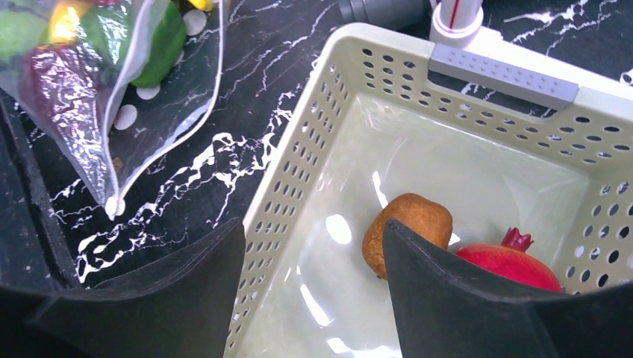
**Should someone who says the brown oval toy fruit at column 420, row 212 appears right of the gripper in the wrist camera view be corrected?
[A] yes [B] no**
B

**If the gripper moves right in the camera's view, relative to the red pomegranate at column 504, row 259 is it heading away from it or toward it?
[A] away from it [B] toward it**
B

